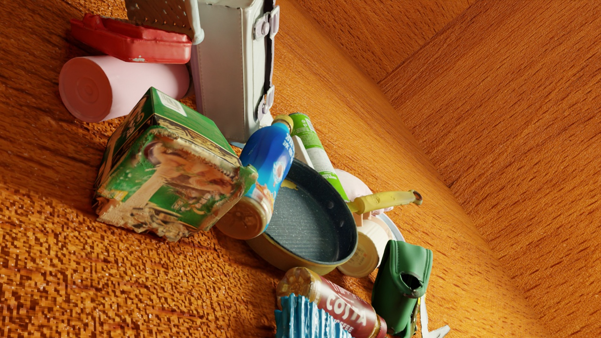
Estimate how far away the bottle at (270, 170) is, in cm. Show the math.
Opposite edges: (284, 115), (236, 239)
True size parallel to the image plane ~ 16.4 cm
Size in the image = sqrt((284 - 236)**2 + (239 - 115)**2) = 133 px
Focal length ~ 430 px
Distance = focal length * true size / size in the image = 430 * 16.4 / 133 = 53.0 cm
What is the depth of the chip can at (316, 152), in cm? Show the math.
Opposite edges: (302, 113), (346, 202)
True size parallel to the image plane ~ 18.3 cm
Size in the image = sqrt((346 - 302)**2 + (202 - 113)**2) = 99 px
Distance = focal length * true size / size in the image = 430 * 18.3 / 99 = 79.5 cm
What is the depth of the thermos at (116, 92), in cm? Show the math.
Opposite edges: (58, 88), (188, 88)
True size parallel to the image plane ~ 15.4 cm
Size in the image = 188 - 58 = 130 px
Distance = focal length * true size / size in the image = 430 * 15.4 / 130 = 50.9 cm
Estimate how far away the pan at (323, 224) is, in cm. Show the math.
Opposite edges: (247, 242), (420, 196)
True size parallel to the image plane ~ 26.6 cm
Size in the image = sqrt((420 - 247)**2 + (242 - 196)**2) = 179 px
Distance = focal length * true size / size in the image = 430 * 26.6 / 179 = 63.9 cm
